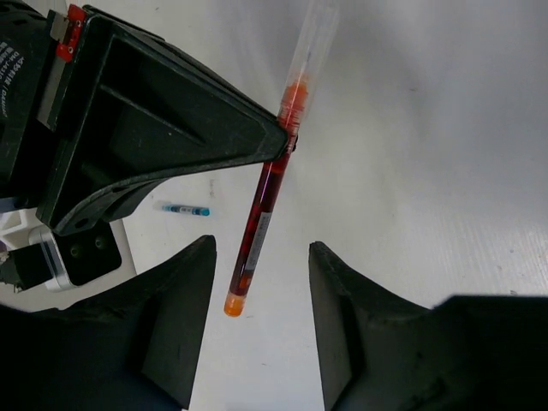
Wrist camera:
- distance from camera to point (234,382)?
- 48.8 cm.
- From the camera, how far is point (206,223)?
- 46.4 cm.
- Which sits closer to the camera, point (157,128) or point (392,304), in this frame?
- Point (392,304).
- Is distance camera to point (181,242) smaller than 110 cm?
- Yes.
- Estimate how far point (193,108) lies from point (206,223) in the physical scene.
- 33.9 cm.
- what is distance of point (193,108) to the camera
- 13.6 cm.
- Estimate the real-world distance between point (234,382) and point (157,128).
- 44.9 cm.
